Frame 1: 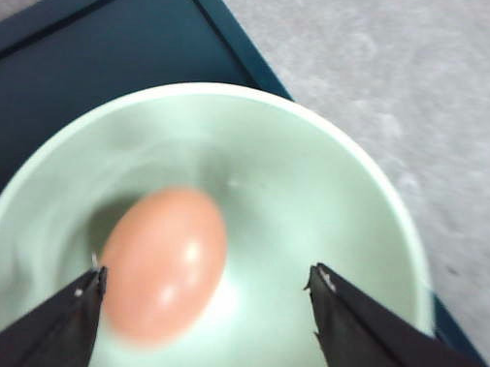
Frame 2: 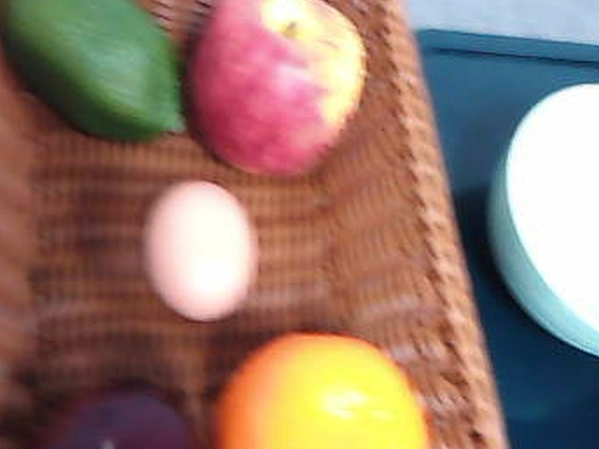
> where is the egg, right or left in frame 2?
left
